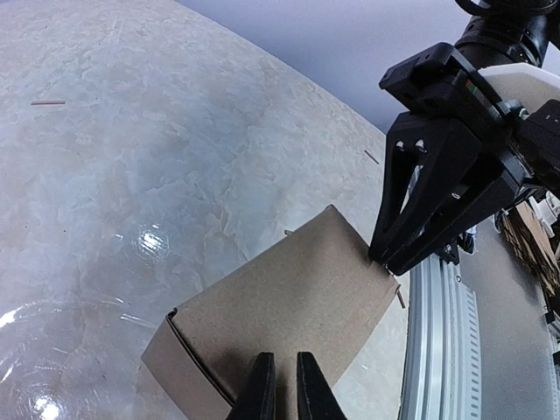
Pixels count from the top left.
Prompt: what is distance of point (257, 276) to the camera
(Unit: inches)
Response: 4.6 inches from the camera.

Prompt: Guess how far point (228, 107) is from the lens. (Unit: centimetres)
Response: That's 35.1 centimetres.

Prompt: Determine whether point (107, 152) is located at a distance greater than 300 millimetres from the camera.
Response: No

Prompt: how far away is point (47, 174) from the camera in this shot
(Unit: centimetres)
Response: The depth is 19.1 centimetres.

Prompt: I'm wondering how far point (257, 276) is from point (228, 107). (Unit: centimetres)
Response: About 28.3 centimetres.

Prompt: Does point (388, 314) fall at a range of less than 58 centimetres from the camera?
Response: Yes

